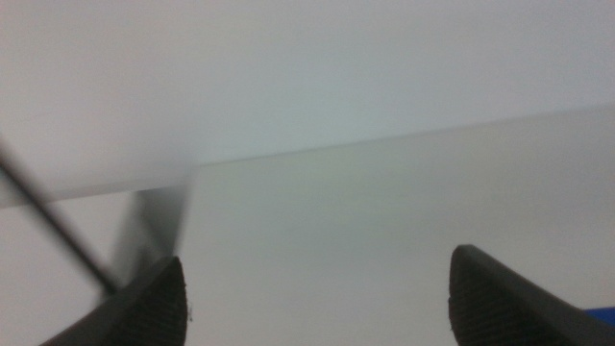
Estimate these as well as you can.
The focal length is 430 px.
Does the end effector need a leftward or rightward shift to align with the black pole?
Left.
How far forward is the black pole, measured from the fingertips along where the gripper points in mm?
About 304 mm.
